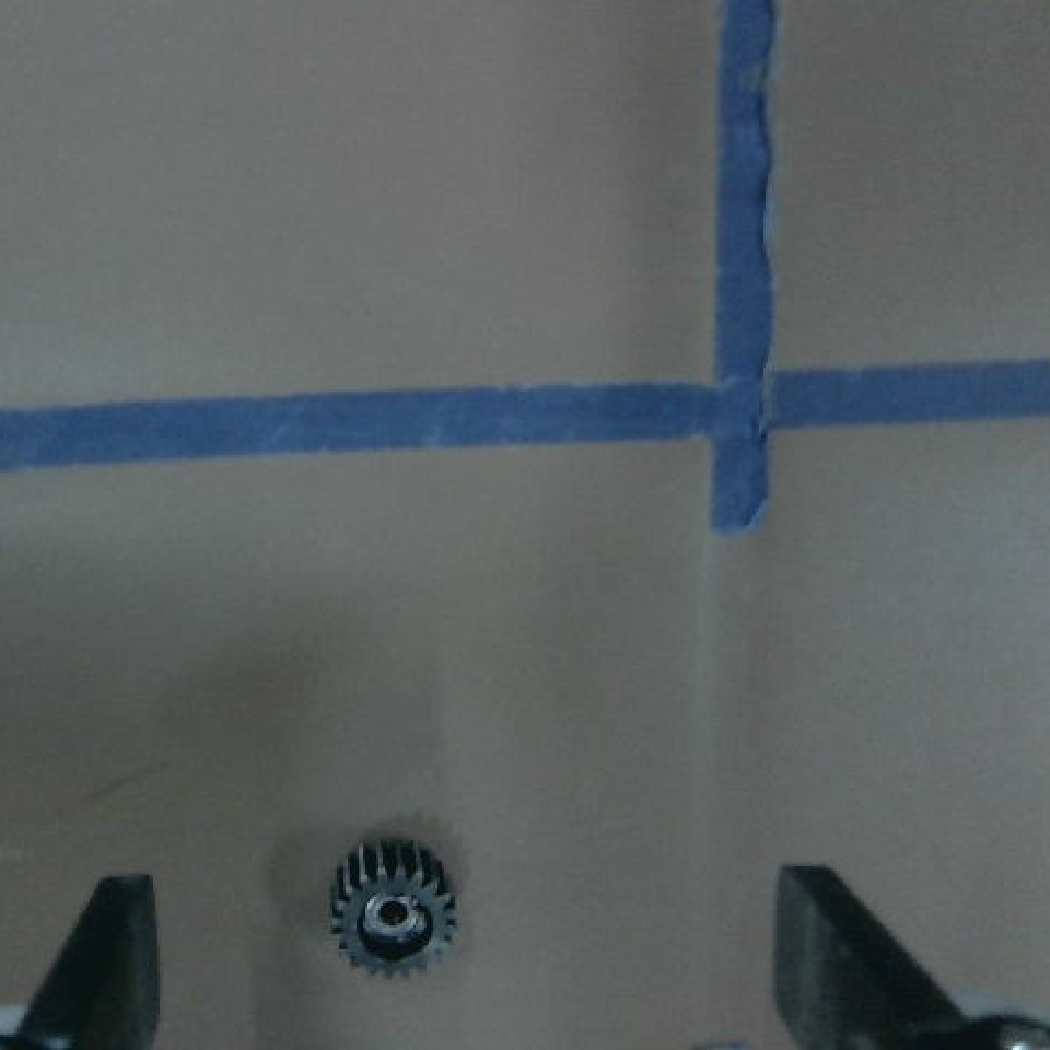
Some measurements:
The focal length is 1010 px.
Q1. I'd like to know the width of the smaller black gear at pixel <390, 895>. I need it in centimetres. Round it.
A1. That'd be about 2 centimetres.

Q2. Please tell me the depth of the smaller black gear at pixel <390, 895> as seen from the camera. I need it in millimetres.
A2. 177 millimetres or so.

